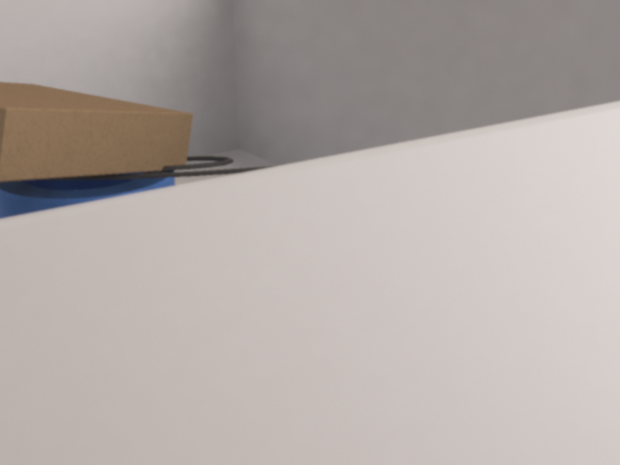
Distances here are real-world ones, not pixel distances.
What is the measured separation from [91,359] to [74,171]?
361mm

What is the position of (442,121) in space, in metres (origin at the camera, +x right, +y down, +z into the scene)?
(0.083, -0.070, 0.739)

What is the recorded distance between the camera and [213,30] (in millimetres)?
935

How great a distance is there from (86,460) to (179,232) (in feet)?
0.192

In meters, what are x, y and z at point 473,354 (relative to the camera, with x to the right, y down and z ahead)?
(0.047, 0.035, 0.341)

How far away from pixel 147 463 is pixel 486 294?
11.0cm

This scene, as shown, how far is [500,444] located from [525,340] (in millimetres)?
33

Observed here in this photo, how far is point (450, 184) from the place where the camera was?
320 millimetres

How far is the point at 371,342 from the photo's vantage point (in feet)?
1.046

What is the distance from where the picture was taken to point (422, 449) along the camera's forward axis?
34.0 centimetres

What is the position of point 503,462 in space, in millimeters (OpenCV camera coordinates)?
(59, 70, 360)

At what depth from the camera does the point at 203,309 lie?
0.287 m

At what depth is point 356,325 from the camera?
31.4 cm

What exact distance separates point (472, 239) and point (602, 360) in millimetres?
75

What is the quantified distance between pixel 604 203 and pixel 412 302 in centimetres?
7.4

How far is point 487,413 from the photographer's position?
35.1cm

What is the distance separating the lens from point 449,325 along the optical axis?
33.3cm

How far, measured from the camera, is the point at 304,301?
30.3 centimetres
